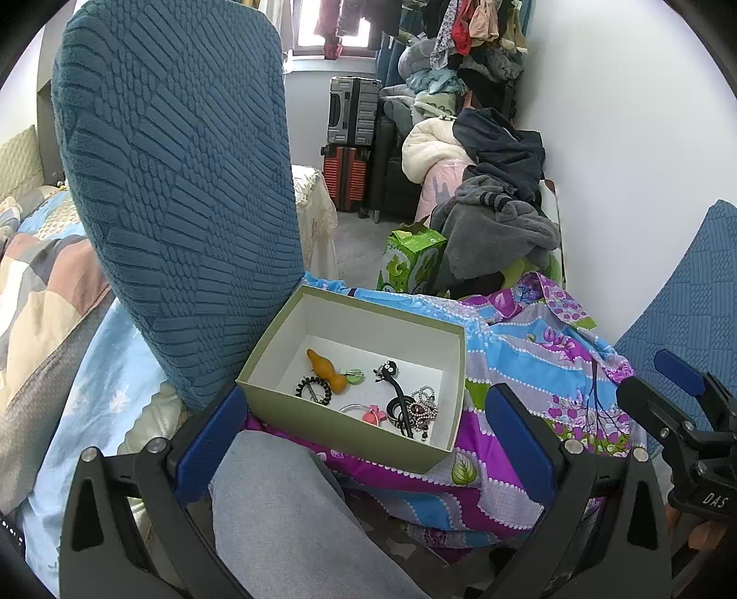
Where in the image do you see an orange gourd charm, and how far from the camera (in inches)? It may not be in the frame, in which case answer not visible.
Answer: (x=326, y=369), 16 in
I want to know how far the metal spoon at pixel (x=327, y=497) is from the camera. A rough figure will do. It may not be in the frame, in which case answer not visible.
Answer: not visible
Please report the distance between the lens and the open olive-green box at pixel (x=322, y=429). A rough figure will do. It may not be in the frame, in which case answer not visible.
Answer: about 12 in
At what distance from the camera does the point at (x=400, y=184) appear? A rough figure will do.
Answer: about 55 in
